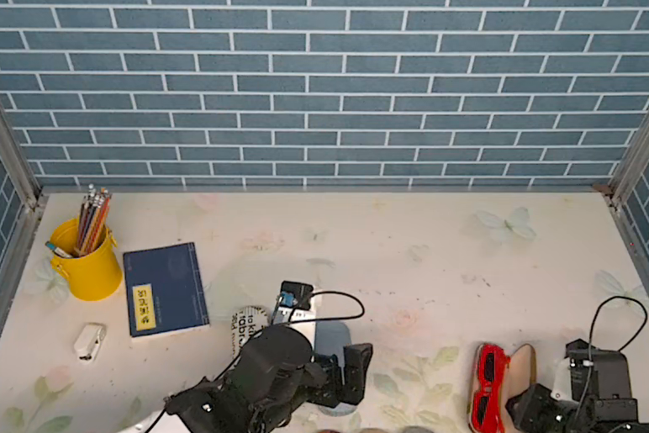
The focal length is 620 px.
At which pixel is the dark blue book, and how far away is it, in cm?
(166, 289), 107.5 cm
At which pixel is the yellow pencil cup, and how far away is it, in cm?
(93, 274), 100.4 cm
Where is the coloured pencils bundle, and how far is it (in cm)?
(92, 212), 98.2 cm
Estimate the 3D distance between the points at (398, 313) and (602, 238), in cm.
44.3
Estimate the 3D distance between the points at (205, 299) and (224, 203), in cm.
23.7
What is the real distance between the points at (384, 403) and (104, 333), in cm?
46.7
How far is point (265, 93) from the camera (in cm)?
109.1
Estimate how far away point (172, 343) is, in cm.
101.0
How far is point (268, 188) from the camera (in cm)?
125.7
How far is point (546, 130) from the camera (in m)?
1.165
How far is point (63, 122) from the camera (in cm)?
114.0
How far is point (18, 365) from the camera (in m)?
0.995
